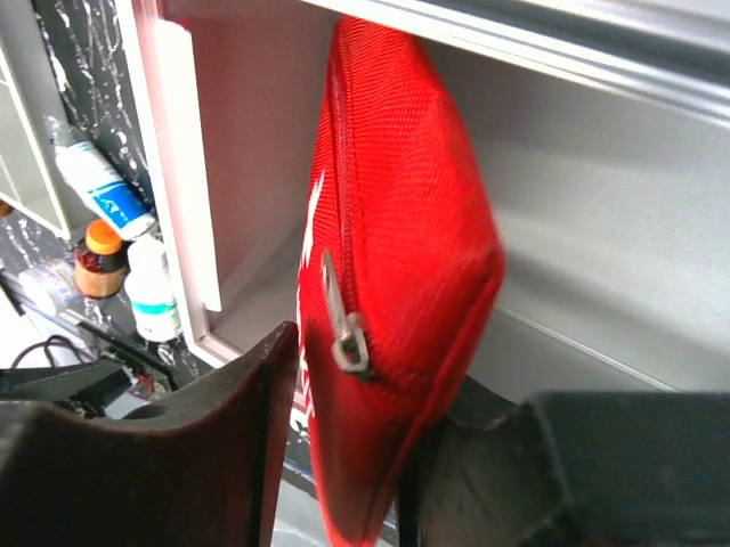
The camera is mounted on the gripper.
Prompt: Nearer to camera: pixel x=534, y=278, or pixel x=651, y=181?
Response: Pixel x=651, y=181.

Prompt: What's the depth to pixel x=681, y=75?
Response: 0.066 m.

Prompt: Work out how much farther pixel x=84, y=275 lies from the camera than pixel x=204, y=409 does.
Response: 0.352 m.

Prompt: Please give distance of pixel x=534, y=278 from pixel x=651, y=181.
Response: 0.071 m.

